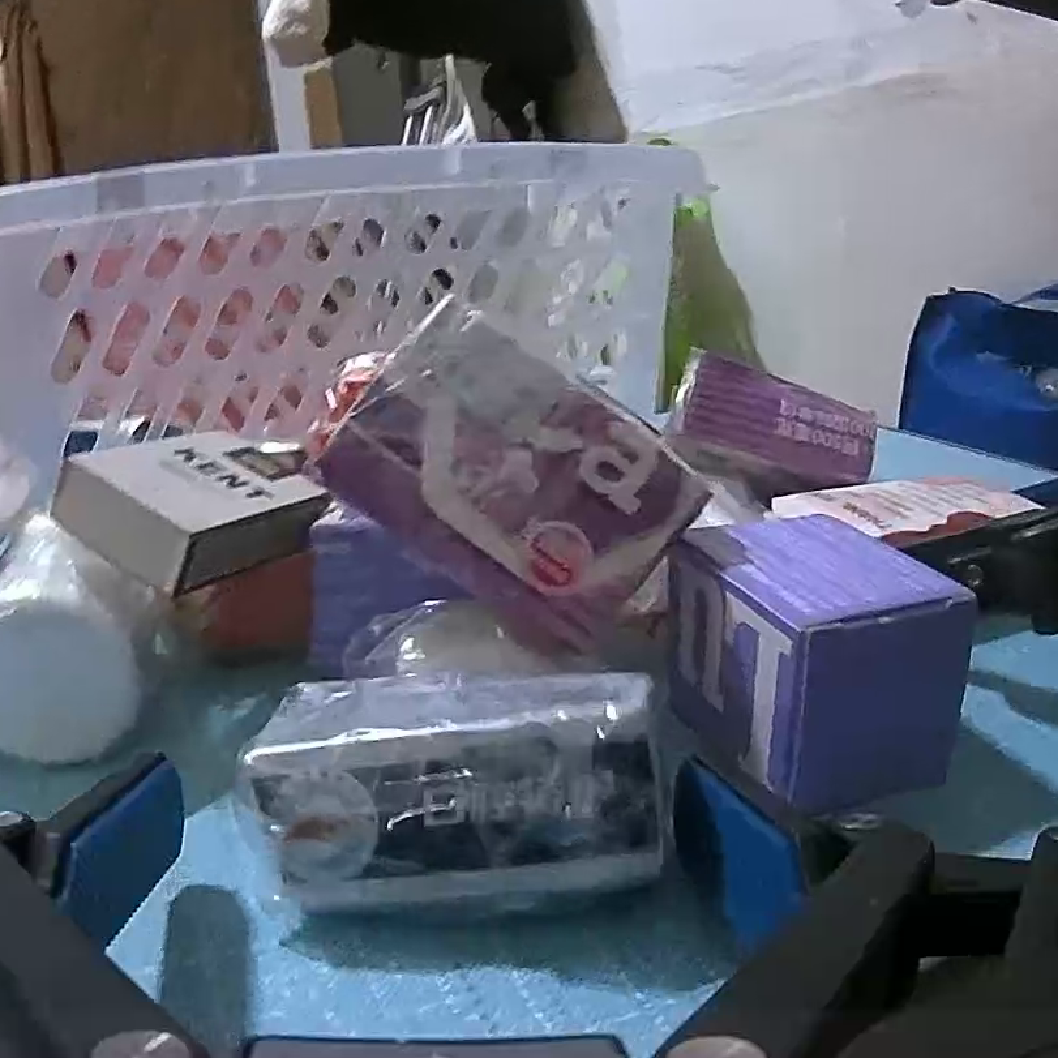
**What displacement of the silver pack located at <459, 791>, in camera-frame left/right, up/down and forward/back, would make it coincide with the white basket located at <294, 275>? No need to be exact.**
left: 5 centimeters, up: 12 centimeters and forward: 16 centimeters

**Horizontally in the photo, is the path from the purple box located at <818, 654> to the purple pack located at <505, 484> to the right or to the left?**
left

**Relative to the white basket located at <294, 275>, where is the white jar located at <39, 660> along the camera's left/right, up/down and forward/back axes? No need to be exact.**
left: 4 centimeters, down: 11 centimeters and back: 11 centimeters

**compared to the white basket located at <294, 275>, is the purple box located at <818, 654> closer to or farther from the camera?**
closer

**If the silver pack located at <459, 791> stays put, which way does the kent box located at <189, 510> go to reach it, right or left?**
right

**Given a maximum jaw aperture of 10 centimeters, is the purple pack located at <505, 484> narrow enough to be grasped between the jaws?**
yep

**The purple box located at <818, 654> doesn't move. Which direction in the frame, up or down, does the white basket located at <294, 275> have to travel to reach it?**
down

